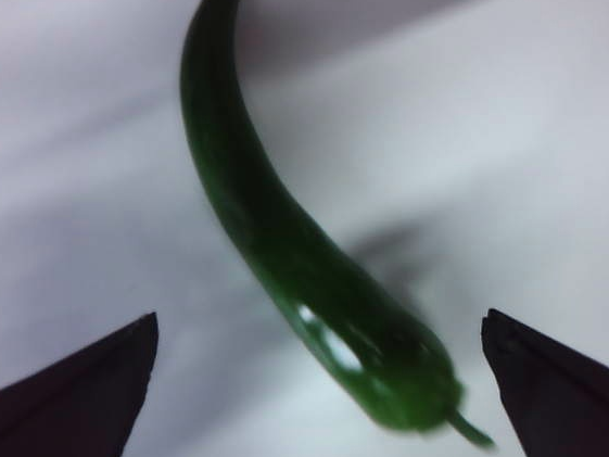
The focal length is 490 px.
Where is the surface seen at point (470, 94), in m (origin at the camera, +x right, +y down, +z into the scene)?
(0.061, -0.049, 0.180)

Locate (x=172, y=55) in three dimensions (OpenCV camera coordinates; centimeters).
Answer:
(-4.6, -6.0, 17.4)

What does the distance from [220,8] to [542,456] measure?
150mm

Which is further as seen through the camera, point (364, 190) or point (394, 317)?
point (364, 190)

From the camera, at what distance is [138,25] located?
174 mm

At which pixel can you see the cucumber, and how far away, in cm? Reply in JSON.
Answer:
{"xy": [282, 228], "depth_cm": 14.0}

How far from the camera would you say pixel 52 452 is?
0.181 ft

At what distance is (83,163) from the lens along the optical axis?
6.75 inches

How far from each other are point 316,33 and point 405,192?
0.213 ft

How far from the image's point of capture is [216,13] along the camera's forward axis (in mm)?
159

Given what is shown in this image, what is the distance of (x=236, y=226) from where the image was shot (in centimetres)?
14.2

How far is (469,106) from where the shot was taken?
18.0 cm

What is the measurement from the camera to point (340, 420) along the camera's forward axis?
177 millimetres

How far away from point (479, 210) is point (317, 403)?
0.299 ft

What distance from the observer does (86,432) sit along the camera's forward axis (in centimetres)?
6.2

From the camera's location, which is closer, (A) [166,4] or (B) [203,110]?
(B) [203,110]
